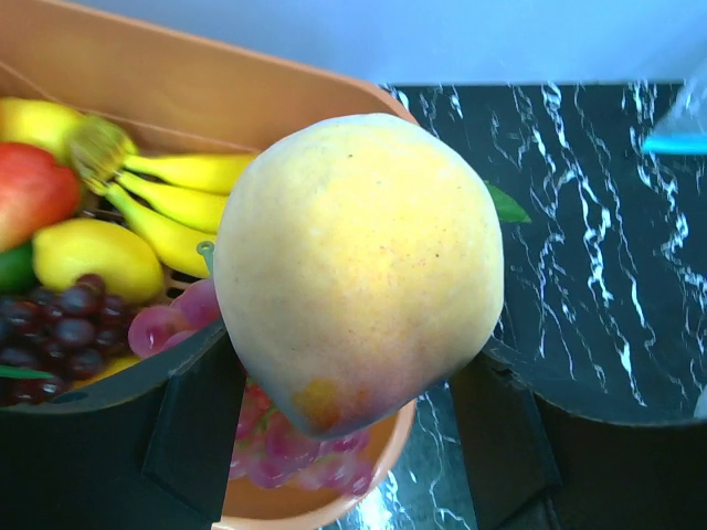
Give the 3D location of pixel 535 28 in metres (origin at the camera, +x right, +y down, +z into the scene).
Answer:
(0.187, -0.250, 0.442)

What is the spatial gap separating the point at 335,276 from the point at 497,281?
4.1cm

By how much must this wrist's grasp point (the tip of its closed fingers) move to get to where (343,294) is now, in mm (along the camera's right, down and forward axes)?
(-1, -14, -64)

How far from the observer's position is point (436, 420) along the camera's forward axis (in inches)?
3.65

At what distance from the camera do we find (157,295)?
34.0 cm

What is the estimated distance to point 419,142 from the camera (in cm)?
10.1

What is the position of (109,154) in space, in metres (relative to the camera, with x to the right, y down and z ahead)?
(-0.188, -0.088, 0.327)

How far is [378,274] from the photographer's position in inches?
3.40

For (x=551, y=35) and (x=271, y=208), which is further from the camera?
(x=551, y=35)

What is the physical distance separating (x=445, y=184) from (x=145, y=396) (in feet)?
0.239

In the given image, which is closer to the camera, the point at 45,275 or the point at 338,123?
the point at 338,123

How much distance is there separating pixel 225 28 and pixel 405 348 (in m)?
0.391

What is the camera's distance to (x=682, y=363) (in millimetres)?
471

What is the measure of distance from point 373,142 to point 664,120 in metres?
0.566

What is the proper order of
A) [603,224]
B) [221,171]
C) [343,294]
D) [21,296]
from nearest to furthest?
[343,294]
[21,296]
[221,171]
[603,224]

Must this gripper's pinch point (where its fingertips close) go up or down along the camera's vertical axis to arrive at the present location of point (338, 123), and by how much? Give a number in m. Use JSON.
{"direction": "up", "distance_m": 0.055}

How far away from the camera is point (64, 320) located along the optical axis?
265 mm

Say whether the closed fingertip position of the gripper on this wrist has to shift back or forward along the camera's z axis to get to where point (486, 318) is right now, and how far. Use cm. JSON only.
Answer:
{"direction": "back", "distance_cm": 5.0}

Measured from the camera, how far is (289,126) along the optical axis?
1.088 ft

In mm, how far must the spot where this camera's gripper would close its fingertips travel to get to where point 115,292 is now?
223

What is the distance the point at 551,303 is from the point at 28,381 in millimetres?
456

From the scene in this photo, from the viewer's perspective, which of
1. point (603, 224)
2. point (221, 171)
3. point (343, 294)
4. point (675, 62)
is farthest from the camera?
point (675, 62)

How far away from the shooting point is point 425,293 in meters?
0.089

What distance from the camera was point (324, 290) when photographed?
86 millimetres

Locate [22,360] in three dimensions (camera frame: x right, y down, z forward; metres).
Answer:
(-0.199, 0.055, 0.255)

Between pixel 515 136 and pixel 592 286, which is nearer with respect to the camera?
pixel 592 286
